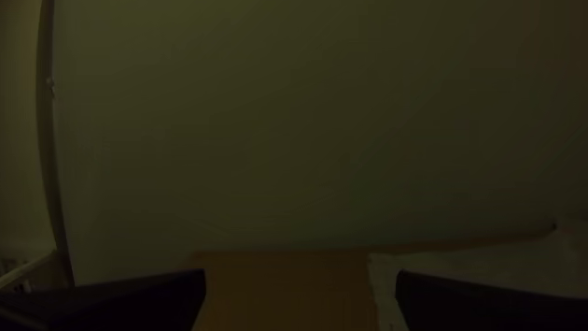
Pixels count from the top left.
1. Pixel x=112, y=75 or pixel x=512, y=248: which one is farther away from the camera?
Pixel x=112, y=75
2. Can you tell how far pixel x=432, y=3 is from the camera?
Roughly 50.6 cm
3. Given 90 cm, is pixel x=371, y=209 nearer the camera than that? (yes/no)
Yes
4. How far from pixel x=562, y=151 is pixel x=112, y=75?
Roughly 94.8 cm
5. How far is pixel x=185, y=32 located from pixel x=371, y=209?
Roughly 47.0 cm
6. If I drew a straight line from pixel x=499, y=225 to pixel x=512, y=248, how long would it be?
Roughly 13.6 cm
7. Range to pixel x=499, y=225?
Roughly 54.7 cm
